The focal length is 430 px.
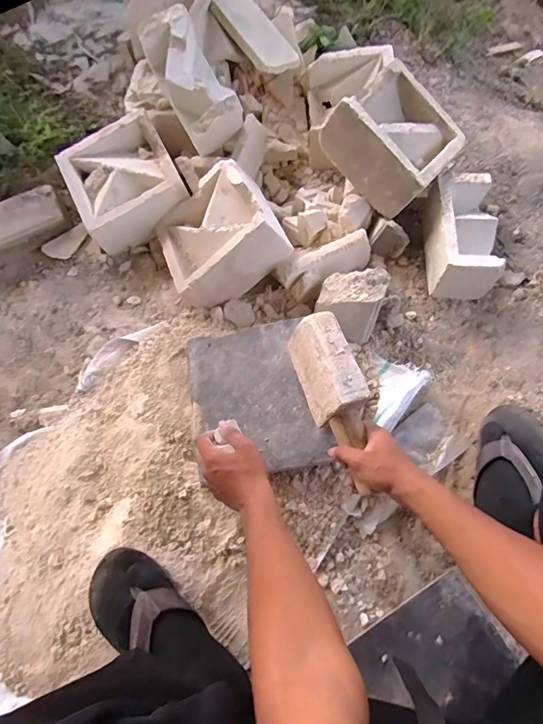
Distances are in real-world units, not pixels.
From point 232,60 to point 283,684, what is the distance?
1.125 meters

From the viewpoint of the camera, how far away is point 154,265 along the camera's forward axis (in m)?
0.882

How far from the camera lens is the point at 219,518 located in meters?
0.618

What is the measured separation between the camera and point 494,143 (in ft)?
3.043

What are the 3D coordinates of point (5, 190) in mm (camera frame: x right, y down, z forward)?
(-588, -374, 986)

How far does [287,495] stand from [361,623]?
21.4 centimetres

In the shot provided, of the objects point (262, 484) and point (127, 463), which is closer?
point (262, 484)

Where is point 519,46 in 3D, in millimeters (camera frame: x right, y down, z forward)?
(760, -957, 1382)

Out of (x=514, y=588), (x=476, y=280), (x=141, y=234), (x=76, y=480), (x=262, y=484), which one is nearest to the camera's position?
(x=514, y=588)

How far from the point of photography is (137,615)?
0.529 meters

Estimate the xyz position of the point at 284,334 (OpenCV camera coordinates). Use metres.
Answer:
(0.022, -0.043, 0.717)

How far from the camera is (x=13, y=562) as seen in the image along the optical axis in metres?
0.638

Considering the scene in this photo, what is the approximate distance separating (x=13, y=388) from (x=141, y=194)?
1.412 feet

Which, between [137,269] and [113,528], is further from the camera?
[137,269]

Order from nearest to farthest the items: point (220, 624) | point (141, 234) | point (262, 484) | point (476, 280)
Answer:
point (262, 484) < point (220, 624) < point (476, 280) < point (141, 234)

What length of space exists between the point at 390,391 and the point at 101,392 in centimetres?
49.7

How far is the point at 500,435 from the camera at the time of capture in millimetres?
642

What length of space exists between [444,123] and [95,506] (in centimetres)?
90.3

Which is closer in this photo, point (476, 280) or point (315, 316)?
point (315, 316)

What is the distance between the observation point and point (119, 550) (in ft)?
1.865

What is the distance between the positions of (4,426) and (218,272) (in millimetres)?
477

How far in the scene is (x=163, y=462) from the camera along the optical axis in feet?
2.100

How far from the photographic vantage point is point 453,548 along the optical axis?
41.9 cm
